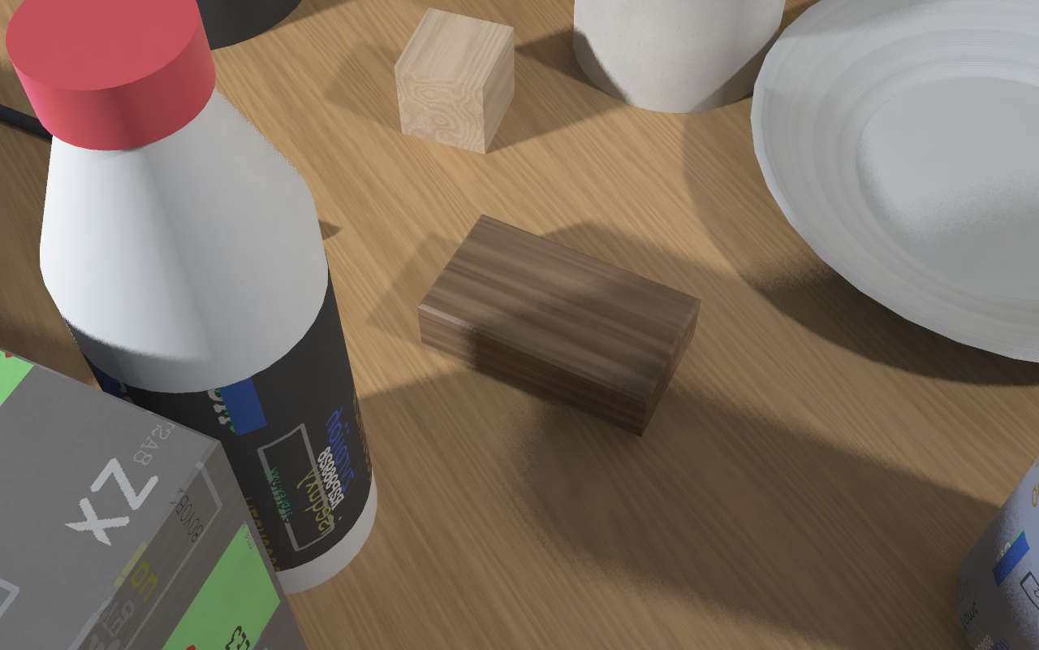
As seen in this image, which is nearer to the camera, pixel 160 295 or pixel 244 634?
pixel 160 295

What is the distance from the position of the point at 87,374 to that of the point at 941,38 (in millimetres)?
308

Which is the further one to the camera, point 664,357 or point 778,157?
point 778,157

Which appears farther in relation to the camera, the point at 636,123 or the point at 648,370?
the point at 636,123

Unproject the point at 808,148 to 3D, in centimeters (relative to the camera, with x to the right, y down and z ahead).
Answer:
(9.4, -5.7, 38.3)

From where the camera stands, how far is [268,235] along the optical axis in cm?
21.5

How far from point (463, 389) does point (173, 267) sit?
149mm

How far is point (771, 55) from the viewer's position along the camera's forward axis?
39.3 cm

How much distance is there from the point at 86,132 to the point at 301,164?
21.3cm

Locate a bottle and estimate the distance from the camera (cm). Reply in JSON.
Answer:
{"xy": [196, 266], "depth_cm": 20.7}

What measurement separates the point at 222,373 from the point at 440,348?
0.131m

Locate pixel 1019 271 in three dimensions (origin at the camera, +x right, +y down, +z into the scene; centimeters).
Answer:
(15.5, -1.6, 36.5)

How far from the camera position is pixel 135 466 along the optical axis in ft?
0.625

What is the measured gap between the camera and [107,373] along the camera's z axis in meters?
0.229

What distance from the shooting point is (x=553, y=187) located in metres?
0.391

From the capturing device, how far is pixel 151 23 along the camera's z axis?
0.614 feet

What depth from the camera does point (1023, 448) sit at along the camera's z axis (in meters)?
0.333

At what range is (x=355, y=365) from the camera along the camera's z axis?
13.80 inches
